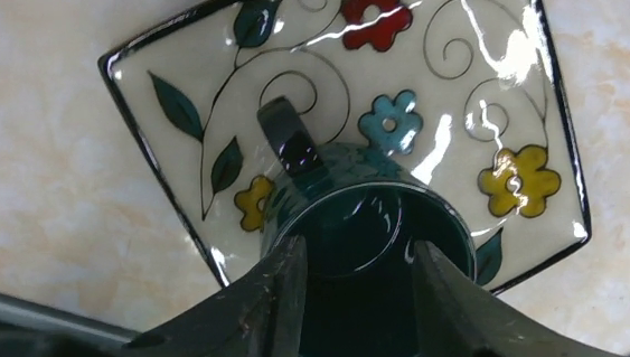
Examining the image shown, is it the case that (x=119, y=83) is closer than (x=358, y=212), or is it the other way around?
(x=119, y=83)

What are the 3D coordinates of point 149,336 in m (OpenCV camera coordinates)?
(-0.026, 0.025, 0.077)

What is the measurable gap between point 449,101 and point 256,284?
19.0 cm

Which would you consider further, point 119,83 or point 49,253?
point 49,253

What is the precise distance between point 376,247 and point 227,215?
0.270 feet

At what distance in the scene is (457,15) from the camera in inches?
9.69

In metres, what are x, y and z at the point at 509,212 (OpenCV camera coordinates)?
(0.118, 0.020, 0.282)

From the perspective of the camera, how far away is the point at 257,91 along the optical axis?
0.25 m

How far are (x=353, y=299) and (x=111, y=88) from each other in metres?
0.15

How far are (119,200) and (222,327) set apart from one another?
0.671 ft

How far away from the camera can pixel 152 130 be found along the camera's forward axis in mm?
240

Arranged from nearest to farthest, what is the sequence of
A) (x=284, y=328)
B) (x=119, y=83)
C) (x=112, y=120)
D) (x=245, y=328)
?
(x=245, y=328)
(x=284, y=328)
(x=119, y=83)
(x=112, y=120)

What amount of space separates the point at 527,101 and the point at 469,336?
0.22 metres

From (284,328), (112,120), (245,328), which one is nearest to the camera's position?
(245,328)

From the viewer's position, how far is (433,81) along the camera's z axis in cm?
25.6

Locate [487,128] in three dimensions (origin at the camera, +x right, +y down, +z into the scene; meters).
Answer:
(0.098, -0.028, 0.266)

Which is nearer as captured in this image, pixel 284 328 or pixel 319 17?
pixel 284 328

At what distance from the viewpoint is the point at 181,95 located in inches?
9.46

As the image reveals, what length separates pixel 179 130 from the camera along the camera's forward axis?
244 millimetres

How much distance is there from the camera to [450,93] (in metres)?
0.26

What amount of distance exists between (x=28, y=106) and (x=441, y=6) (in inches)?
8.28

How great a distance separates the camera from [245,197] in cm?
26.0

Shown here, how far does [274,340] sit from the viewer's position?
93mm
